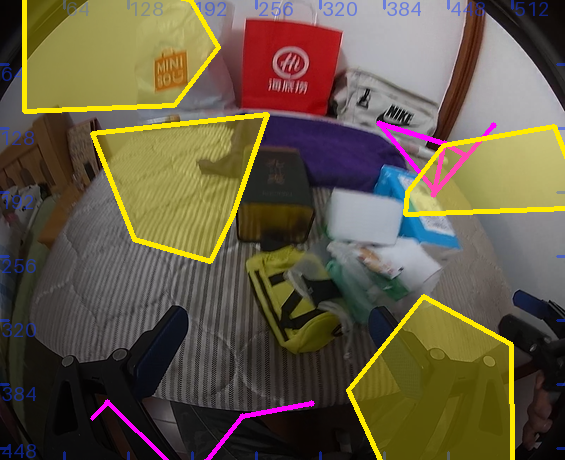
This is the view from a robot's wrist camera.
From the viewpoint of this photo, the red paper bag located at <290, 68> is 388mm away.
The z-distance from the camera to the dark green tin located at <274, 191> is 214mm.
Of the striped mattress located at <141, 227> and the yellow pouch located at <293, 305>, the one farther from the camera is the striped mattress.
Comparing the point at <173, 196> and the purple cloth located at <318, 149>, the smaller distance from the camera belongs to the point at <173, 196>.
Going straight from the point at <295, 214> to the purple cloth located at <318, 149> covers 256mm.
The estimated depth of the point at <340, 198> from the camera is 214mm.
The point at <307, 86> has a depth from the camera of 430mm.
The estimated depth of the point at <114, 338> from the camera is 160mm.
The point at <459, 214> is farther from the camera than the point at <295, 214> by 160mm.
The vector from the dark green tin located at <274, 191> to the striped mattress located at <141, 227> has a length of 182mm.
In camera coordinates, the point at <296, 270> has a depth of 196mm.
